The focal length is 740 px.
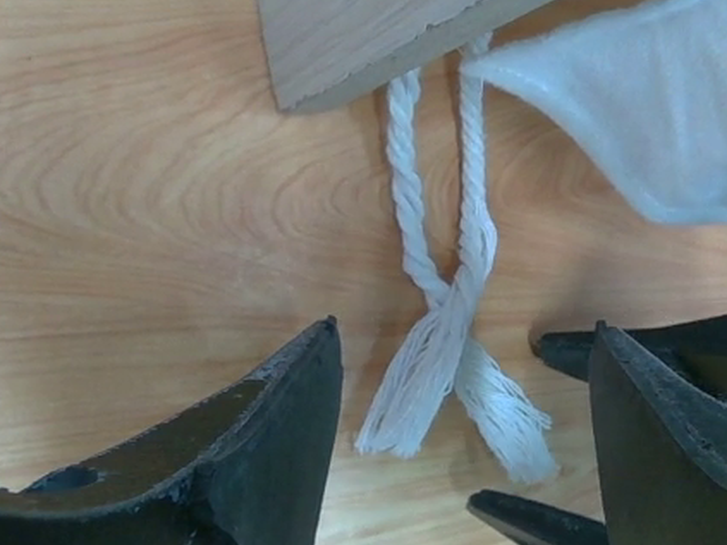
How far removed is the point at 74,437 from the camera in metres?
0.176

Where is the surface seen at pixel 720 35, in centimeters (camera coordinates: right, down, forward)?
(7.0, -4.6, 13.5)

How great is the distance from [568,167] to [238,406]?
0.537 ft

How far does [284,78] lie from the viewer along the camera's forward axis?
0.184 metres

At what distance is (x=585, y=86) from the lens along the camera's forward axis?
0.542 feet

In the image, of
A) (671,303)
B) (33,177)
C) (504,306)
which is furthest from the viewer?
(671,303)

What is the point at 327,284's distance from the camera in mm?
200

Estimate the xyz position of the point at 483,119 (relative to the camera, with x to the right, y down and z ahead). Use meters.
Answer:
(0.037, -0.046, 0.221)

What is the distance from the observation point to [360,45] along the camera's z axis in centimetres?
14.4

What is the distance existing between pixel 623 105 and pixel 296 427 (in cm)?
10.5

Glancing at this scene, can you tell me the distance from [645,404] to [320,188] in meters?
0.119

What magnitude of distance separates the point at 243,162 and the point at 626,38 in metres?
0.097

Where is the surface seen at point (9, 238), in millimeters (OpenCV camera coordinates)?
(-75, -8, 171)

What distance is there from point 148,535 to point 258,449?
3.1cm

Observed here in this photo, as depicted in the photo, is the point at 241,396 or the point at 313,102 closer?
the point at 241,396

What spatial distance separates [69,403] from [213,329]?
3.5 centimetres

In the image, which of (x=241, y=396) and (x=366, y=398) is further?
(x=366, y=398)

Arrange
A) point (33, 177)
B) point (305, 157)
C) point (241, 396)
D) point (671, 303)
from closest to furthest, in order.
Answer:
1. point (241, 396)
2. point (33, 177)
3. point (305, 157)
4. point (671, 303)

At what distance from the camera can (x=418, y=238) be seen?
206mm

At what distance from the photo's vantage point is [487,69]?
0.163 metres

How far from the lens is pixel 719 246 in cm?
26.4

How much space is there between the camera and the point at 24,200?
17.2cm
